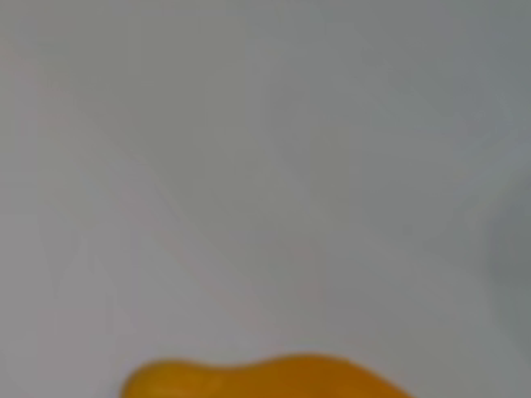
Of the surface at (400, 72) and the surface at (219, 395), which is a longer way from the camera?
The surface at (400, 72).
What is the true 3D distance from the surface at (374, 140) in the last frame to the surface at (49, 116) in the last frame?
Roughly 109 millimetres.
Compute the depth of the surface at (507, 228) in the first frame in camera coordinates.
Roughly 308 millimetres.
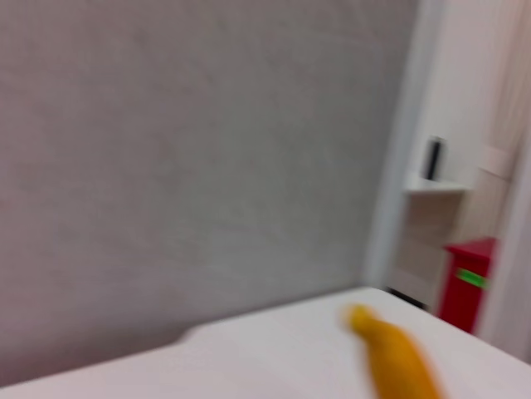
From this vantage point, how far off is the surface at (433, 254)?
Roughly 2440 millimetres.
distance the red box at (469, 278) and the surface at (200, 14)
Roughly 1615 millimetres.
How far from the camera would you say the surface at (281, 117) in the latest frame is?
Roughly 611 millimetres.
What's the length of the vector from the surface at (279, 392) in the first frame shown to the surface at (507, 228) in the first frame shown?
Roughly 103 millimetres.
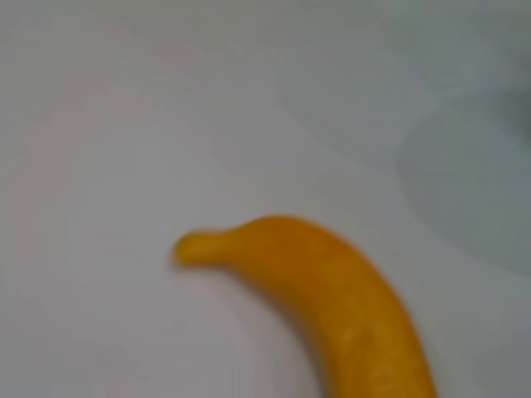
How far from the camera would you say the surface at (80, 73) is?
Roughly 324 millimetres.
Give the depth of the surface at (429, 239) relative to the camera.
Roughly 255 millimetres.
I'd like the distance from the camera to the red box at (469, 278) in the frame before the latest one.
Roughly 1823 millimetres.
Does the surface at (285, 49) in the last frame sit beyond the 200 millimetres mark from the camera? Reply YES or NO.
YES.
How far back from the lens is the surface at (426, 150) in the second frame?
Roughly 2367 millimetres.
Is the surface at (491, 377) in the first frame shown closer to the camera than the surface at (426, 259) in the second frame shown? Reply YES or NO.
YES.
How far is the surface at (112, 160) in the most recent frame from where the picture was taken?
Roughly 285 millimetres.
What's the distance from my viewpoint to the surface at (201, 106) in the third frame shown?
Roughly 312 millimetres.
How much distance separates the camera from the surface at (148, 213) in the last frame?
Roughly 263 millimetres.
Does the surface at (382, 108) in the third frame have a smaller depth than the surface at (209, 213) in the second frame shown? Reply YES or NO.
YES.
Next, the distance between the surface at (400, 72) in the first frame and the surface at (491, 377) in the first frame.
Roughly 125 millimetres.
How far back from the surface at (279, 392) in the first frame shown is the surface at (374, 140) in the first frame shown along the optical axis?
Roughly 87 millimetres.
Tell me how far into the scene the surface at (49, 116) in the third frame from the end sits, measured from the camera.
Roughly 329 millimetres.
